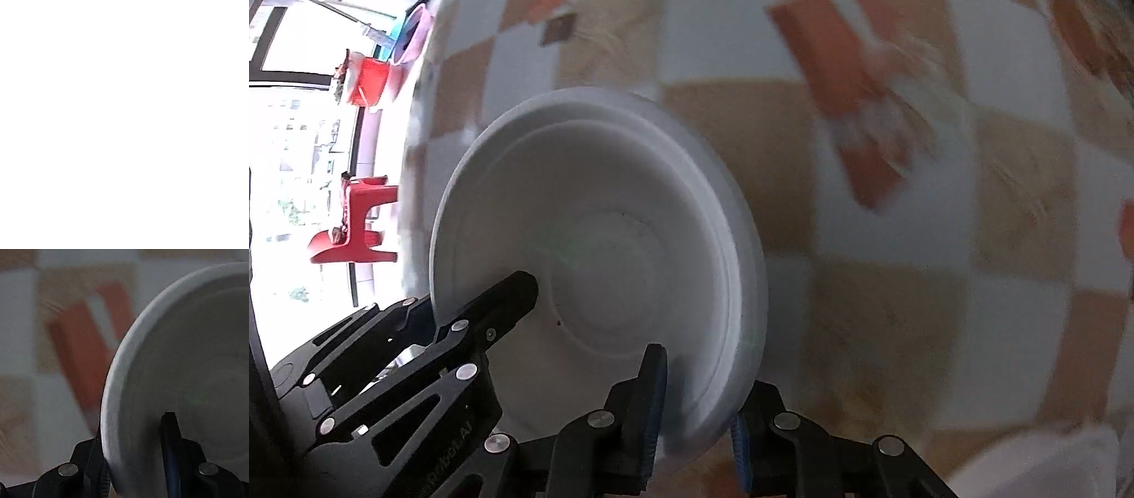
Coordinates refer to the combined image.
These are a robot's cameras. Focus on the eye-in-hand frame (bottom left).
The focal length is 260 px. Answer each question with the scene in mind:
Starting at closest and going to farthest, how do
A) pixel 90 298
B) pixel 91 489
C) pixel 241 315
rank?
pixel 91 489 < pixel 241 315 < pixel 90 298

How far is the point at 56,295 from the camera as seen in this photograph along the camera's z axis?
162mm

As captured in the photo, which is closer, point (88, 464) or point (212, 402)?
point (88, 464)

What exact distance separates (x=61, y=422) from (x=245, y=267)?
14.1 cm

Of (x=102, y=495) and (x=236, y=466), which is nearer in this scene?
(x=102, y=495)

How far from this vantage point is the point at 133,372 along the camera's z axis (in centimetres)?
10.6

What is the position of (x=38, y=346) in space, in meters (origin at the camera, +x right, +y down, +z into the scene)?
(-0.058, -0.017, 0.165)

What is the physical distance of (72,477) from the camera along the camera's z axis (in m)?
0.080

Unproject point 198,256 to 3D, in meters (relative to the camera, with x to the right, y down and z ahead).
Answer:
(0.050, -0.079, 0.155)

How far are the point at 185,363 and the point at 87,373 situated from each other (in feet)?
0.213

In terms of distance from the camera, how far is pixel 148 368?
4.54 inches

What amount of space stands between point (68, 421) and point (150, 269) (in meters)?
0.113

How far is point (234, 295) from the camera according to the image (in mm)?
106

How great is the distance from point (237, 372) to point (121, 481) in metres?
0.088

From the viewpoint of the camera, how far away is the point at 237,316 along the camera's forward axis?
0.116 m

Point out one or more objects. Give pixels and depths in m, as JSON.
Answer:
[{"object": "white bowl", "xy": [232, 373], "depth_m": 0.137}]

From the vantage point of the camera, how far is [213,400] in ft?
0.460

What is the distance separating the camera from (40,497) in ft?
0.223
